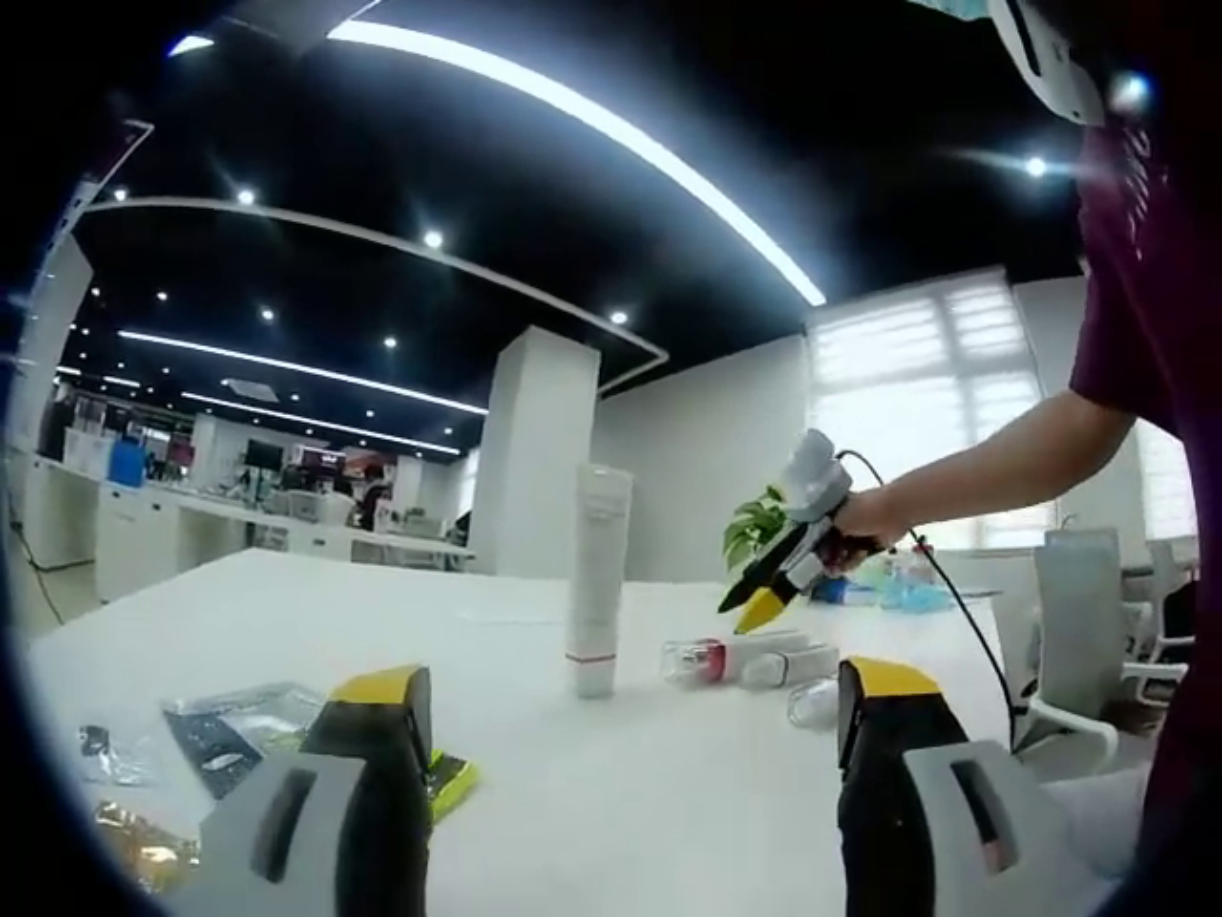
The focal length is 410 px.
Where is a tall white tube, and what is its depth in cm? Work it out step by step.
Pixel: (598, 574)
Edges: (571, 580), (621, 583)
Apparent span = sqrt((621 - 571)**2 + (583 - 580)**2) = 50 px
Actual span ~ 3.9 cm
Depth = focal length * actual span / apparent span = 410 * 3.9 / 50 = 32.0 cm
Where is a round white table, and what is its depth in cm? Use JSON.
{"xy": [516, 784], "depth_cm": 14.5}
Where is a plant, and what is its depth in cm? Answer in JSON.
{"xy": [760, 520], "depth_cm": 113.4}
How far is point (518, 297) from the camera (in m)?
2.996
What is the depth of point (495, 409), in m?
3.371
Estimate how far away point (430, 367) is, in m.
4.120
